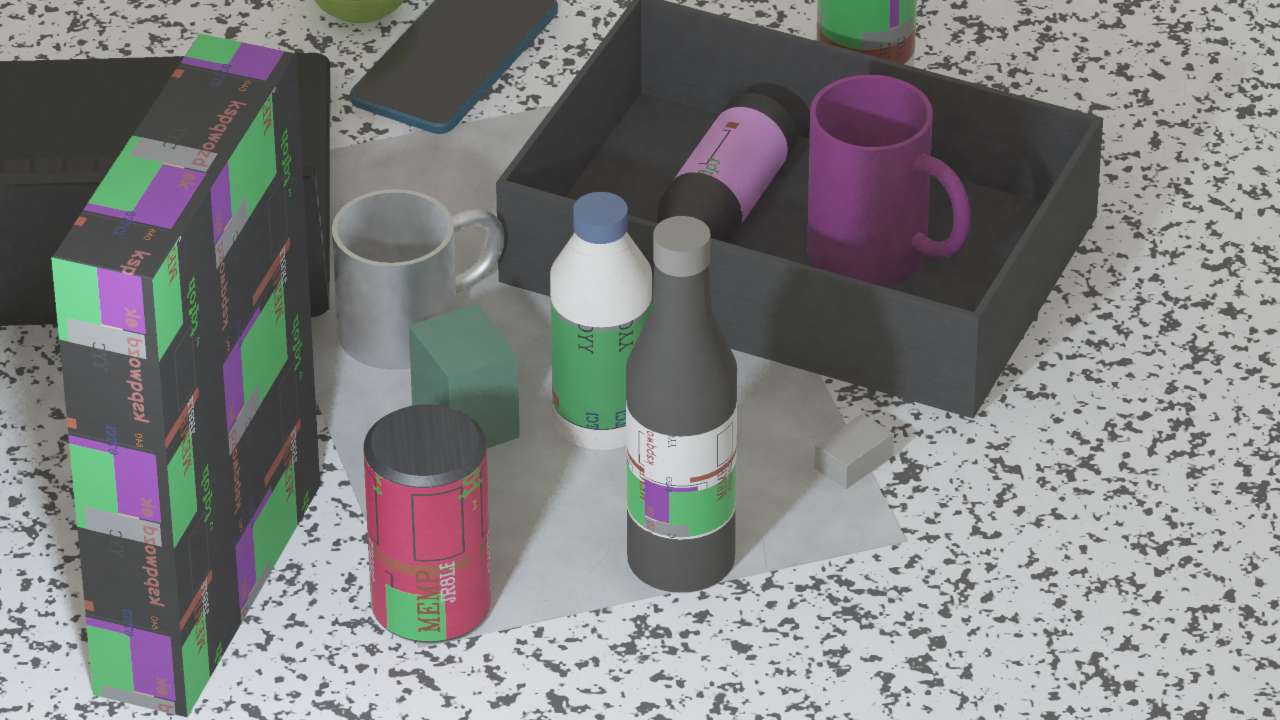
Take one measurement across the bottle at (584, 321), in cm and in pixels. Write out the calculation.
Physical size ≈ 5.3 cm
Opposite edges: (551, 321), (645, 321)
Size in the image = 645 − 551 = 94 px
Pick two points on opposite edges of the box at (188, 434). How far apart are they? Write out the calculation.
Physical size ≈ 33.8 cm
Opposite edges: (169, 79), (203, 689)
Size in the image = √((203 − 169)² + (689 − 79)²) = 611 px
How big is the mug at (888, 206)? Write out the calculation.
Physical size ≈ 12.2 cm
Opposite edges: (887, 285), (892, 77)
Size in the image = √((892 − 887)² + (285 − 77)²) = 208 px
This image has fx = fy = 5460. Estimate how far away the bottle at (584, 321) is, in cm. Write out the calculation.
Depth = focal length × physical size ÷ size in the image = 5460 × 5.3 ÷ 94 = 307.9 cm
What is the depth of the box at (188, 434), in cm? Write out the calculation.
Depth = focal length × physical size ÷ size in the image = 5460 × 33.8 ÷ 611 = 302.0 cm
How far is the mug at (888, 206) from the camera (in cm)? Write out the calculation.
Depth = focal length × physical size ÷ size in the image = 5460 × 12.2 ÷ 208 = 320.2 cm
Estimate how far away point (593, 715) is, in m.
2.939
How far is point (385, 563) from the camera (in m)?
2.949
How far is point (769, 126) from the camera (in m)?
3.250
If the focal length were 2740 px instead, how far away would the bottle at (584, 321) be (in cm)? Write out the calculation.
Depth = focal length × physical size ÷ size in the image = 2740 × 5.3 ÷ 94 = 154.5 cm
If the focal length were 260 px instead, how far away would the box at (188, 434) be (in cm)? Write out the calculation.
Depth = focal length × physical size ÷ size in the image = 260 × 33.8 ÷ 611 = 14.4 cm
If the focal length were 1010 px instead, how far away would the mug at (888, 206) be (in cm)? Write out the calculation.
Depth = focal length × physical size ÷ size in the image = 1010 × 12.2 ÷ 208 = 59.2 cm
